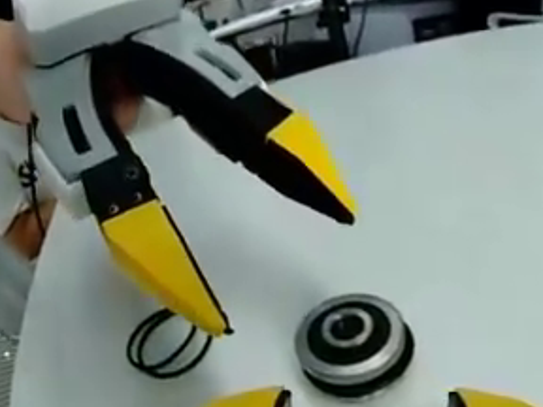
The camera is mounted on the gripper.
From the look of it, pixel (491,345) is 131 mm from the camera.
The straight-line distance between pixel (304,377) and pixel (510,319) is 88 mm.
Subtracting the depth of pixel (159,276) from that of pixel (97,44) gives 30 mm.
